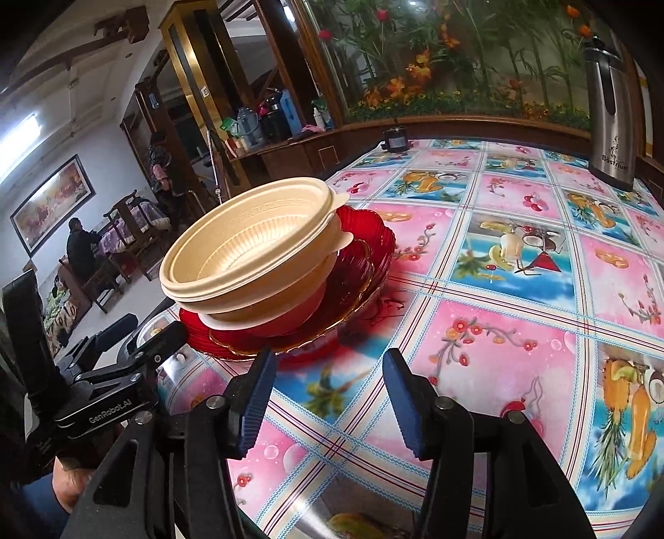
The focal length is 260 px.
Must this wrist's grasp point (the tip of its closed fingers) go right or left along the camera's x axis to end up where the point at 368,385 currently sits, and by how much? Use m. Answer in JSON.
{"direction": "right", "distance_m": 0.026}

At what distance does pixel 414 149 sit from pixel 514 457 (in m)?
0.655

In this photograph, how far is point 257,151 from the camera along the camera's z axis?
1634 millimetres

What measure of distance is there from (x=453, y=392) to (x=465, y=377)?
13 mm

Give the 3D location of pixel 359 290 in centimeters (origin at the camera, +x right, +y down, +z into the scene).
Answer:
(2.3, 0.3, 19.1)

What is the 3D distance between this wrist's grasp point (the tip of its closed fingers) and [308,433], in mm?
60

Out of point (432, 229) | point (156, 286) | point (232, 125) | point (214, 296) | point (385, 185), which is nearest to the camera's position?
point (214, 296)

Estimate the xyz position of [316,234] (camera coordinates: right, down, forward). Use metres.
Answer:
(-0.007, -0.030, 0.146)

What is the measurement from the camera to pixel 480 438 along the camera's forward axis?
0.058 meters

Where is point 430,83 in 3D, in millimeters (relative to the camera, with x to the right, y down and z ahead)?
(526, -1045, 917)

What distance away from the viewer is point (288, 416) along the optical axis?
0.510ft

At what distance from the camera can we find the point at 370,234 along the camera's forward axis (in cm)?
23.0

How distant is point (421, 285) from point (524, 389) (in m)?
0.126

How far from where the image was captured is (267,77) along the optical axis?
5.153ft

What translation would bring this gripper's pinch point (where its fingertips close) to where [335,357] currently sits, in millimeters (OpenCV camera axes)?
(4, 17, 58)

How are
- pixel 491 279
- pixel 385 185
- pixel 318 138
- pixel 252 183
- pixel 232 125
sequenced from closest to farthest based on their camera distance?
pixel 491 279 < pixel 385 185 < pixel 318 138 < pixel 232 125 < pixel 252 183

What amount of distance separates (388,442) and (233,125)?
2142 mm

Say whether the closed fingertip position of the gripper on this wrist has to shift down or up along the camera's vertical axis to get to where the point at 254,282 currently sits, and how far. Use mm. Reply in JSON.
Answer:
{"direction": "up", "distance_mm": 39}

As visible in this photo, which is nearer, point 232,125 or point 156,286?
point 232,125

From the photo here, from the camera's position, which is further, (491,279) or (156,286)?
(156,286)

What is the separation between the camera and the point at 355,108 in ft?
4.151

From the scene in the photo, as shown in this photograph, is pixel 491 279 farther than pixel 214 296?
Yes

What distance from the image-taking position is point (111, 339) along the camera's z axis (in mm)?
181

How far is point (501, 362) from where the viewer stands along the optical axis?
137mm

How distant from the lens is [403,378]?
0.290 ft

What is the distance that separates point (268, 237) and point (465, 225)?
0.219 m

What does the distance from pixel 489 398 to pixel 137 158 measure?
528.4cm
